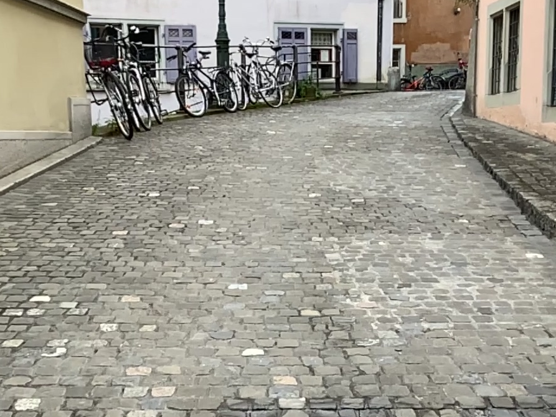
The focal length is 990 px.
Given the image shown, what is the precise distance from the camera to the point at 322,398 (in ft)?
11.3

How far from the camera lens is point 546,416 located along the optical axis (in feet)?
10.8

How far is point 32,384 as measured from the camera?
3.52 metres

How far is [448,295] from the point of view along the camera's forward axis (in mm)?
4698

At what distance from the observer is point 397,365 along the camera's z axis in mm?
3763

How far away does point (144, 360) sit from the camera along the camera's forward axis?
377 cm
